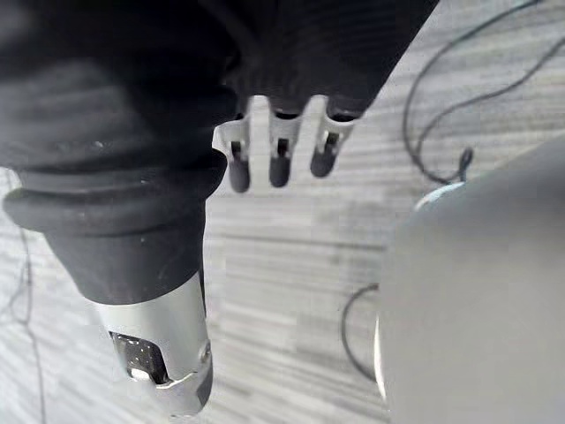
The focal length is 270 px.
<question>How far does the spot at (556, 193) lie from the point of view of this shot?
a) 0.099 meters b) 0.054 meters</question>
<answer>a</answer>
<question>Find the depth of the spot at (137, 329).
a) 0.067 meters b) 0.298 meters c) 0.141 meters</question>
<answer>a</answer>
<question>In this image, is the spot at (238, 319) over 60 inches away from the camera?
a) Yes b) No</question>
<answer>b</answer>
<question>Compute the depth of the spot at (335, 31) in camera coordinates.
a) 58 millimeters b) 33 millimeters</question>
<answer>a</answer>
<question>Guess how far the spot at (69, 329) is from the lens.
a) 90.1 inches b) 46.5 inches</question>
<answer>b</answer>
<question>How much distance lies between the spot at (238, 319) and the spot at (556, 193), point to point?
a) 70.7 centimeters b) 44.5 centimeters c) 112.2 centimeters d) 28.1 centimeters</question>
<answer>a</answer>
